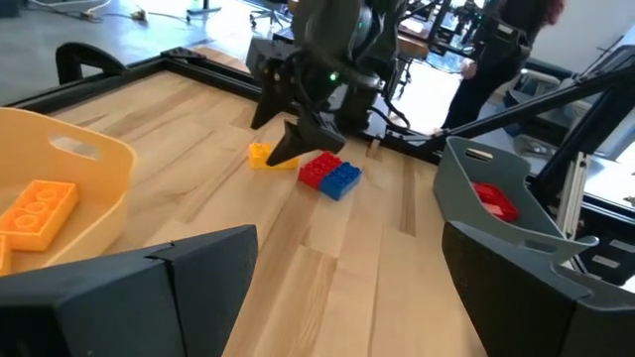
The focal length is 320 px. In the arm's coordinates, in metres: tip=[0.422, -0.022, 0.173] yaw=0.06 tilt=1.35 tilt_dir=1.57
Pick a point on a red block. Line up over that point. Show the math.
Red block: at (314, 172)
Spot straight below the gripper: below the picture
Error right in the picture ~ 0.022 m
Error up in the picture ~ 0.281 m
Picture right, in the arm's axes = (cos(yaw), sin(yaw)) = (cos(0.06), sin(0.06)) = (0.998, 0.060)
Picture up, in the arm's axes = (-sin(yaw), cos(yaw)) = (-0.060, 0.998)
Move = error right * picture right + error up * picture up = 0.022 * (0.998, 0.060) + 0.281 * (-0.060, 0.998) = (0.005, 0.282) m
New position = tip + move = (0.422, -0.022) + (0.005, 0.282) = (0.427, 0.260) m
Length of the move = sqrt(0.005**2 + 0.282**2) = 0.282 m
Lined up before moving (within 0.02 m)? 0.282 >= 0.02, so no
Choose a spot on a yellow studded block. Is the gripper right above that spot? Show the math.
Yellow studded block: at (259, 153)
Spot straight below the gripper: below the picture
Error right in the picture ~ -0.053 m
Error up in the picture ~ 0.294 m
Picture right, in the arm's axes = (cos(yaw), sin(yaw)) = (cos(0.06), sin(0.06)) = (0.998, 0.060)
Picture up, in the arm's axes = (-sin(yaw), cos(yaw)) = (-0.060, 0.998)
Move = error right * picture right + error up * picture up = -0.053 * (0.998, 0.060) + 0.294 * (-0.060, 0.998) = (-0.071, 0.290) m
New position = tip + move = (0.422, -0.022) + (-0.071, 0.290) = (0.351, 0.268) m
Length of the move = sqrt((-0.071)**2 + 0.290**2) = 0.299 m
Lined up (within 0.02 m)? 0.299 >= 0.02, so no
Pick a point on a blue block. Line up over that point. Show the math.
Blue block: at (342, 178)
Spot straight below the gripper: below the picture
Error right in the picture ~ 0.061 m
Error up in the picture ~ 0.279 m
Picture right, in the arm's axes = (cos(yaw), sin(yaw)) = (cos(0.06), sin(0.06)) = (0.998, 0.060)
Picture up, in the arm's axes = (-sin(yaw), cos(yaw)) = (-0.060, 0.998)
Move = error right * picture right + error up * picture up = 0.061 * (0.998, 0.060) + 0.279 * (-0.060, 0.998) = (0.044, 0.282) m
New position = tip + move = (0.422, -0.022) + (0.044, 0.282) = (0.466, 0.260) m
Length of the move = sqrt(0.044**2 + 0.282**2) = 0.285 m
Lined up before moving (within 0.02 m)? 0.285 >= 0.02, so no
